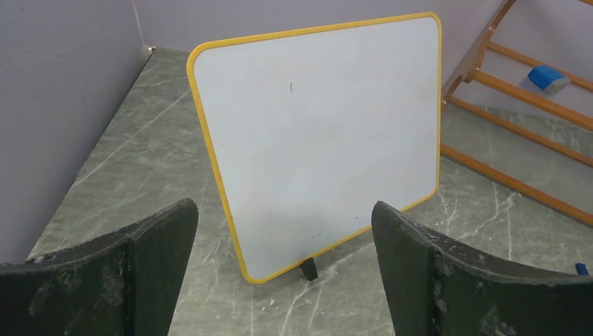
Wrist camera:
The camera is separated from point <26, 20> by 0.353 m.
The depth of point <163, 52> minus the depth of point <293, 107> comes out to 0.319 m.
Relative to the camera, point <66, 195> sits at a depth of 0.430 m.
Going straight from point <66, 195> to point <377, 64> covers 0.467 m.
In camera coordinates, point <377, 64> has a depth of 0.375 m.
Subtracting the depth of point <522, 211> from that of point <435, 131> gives -0.086 m.
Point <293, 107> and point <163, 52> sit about 0.468 m from each other.
